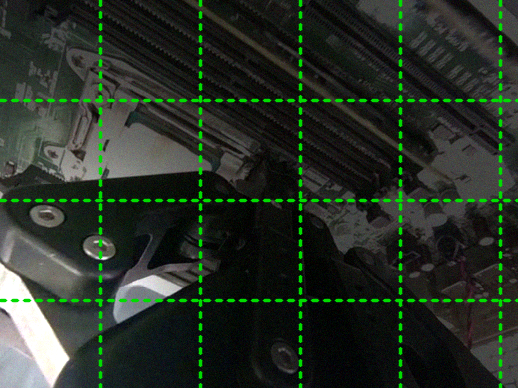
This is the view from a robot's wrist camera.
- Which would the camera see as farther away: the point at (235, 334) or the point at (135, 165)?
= point at (135, 165)
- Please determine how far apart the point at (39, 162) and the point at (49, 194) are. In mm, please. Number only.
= 125
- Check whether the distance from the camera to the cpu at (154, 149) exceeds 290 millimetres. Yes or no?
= No
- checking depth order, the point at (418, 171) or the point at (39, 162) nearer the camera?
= point at (418, 171)
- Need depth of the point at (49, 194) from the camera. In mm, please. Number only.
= 74
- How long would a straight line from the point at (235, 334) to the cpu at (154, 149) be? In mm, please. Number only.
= 105
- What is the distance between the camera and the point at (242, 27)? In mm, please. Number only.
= 122
